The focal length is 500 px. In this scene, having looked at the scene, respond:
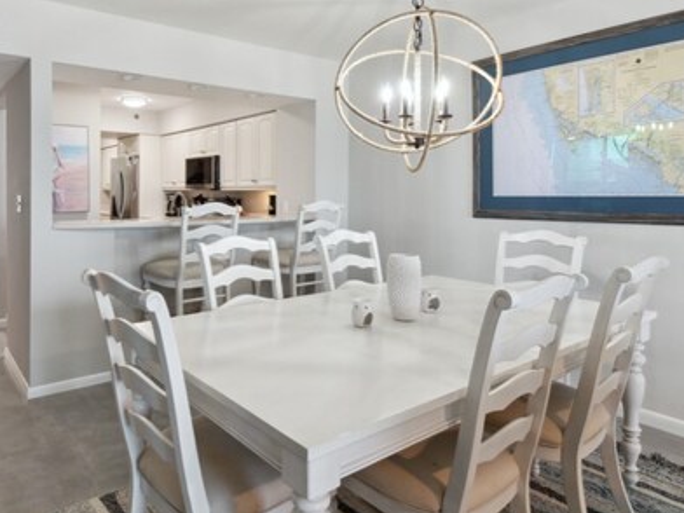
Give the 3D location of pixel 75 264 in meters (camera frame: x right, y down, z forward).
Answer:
(-1.69, 0.05, 2.96)

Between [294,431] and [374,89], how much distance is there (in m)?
3.62

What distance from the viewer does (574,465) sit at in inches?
72.3

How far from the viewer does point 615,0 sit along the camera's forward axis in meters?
2.89

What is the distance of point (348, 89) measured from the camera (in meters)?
4.45

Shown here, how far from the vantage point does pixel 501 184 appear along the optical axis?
345cm

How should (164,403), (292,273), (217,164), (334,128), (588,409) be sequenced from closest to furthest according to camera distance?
(164,403)
(588,409)
(292,273)
(334,128)
(217,164)

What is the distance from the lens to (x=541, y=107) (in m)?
3.22

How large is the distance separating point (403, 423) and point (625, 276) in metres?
0.78

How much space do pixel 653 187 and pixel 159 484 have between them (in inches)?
110

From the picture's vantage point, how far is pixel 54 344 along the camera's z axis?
2922 millimetres

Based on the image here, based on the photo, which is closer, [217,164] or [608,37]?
[608,37]

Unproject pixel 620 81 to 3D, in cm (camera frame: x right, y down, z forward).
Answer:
(151, -99, 292)

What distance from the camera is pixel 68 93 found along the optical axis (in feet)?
14.4

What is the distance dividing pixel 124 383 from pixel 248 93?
9.55 feet

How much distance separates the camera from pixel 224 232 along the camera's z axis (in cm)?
293

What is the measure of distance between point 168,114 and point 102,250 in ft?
13.4

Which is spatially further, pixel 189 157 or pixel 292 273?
pixel 189 157

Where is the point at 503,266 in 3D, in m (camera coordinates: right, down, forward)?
(0.90, 0.03, 3.07)

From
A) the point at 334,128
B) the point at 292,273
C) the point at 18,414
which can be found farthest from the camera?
the point at 334,128

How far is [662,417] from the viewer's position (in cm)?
306

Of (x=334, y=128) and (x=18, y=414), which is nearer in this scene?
(x=18, y=414)

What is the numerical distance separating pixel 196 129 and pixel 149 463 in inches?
209
